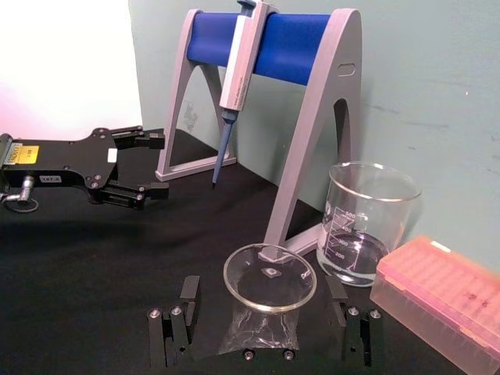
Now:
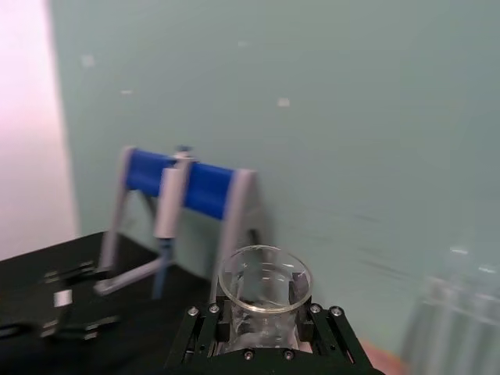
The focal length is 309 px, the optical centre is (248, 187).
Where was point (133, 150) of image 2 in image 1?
[198, 13]
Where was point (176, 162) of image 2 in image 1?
[252, 7]
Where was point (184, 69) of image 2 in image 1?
out of view
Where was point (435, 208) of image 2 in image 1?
out of view
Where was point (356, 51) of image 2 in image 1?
out of view
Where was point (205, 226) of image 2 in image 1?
[275, 117]
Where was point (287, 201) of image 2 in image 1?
[390, 76]
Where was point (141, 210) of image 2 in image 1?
[204, 104]
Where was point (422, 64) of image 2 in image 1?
out of view
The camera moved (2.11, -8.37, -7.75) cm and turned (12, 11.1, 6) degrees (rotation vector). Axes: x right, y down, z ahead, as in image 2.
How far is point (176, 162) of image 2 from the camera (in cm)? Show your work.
In image 1: (252, 7)
Lens distortion: small
Without the rotation = (252, 7) rotated by (-12, -11.1, -6) degrees = (179, 86)
Parallax in y = 86 - 162 = -76 px
Pixels from centre = 86 - 187 = -101 px
Depth = (focal length * move down - pixels from centre * move ahead) / parallax = (309 * (-8.37) - (-101) * (-7.75)) / (-76) = (-2586.33 - 782.75) / (-76) = -3369.08 / (-76) = 44.3 cm
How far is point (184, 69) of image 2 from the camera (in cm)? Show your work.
In image 1: out of view, so can't triangulate
Depth ~ 56.1 cm
